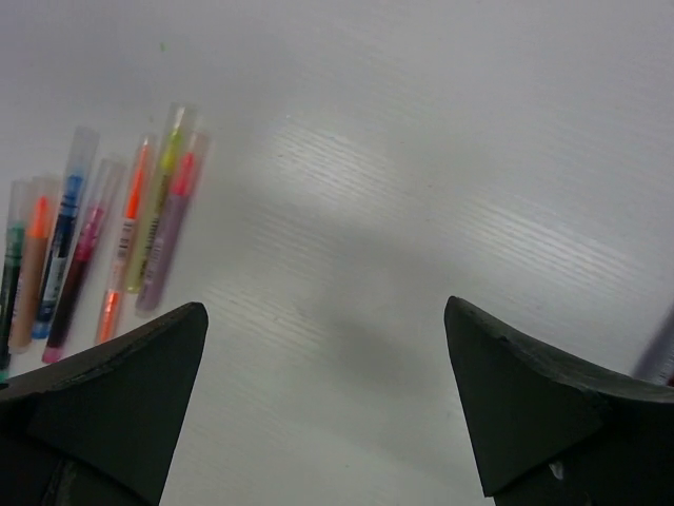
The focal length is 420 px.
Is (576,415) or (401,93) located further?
(401,93)

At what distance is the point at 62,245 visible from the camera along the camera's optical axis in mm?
264

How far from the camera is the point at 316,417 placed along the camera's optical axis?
0.823 feet

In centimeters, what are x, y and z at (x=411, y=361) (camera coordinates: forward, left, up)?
(24.0, -4.2, -6.0)

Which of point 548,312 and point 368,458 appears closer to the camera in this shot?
point 548,312

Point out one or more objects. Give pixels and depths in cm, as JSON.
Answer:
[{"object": "pens", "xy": [85, 247], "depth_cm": 26.2}]

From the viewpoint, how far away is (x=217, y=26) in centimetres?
24.4

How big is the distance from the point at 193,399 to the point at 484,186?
8.59 inches

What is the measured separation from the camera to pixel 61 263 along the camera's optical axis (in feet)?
0.870

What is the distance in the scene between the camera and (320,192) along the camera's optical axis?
9.51 inches

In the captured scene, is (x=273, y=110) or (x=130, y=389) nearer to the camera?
(x=130, y=389)

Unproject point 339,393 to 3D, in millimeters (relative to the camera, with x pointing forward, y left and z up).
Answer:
(248, 0, -82)

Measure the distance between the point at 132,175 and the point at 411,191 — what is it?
172mm

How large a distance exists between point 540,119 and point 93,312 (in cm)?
29.4

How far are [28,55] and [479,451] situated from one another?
335 mm

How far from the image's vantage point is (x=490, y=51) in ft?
0.730

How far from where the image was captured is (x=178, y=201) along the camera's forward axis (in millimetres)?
251

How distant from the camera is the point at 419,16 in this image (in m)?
0.227
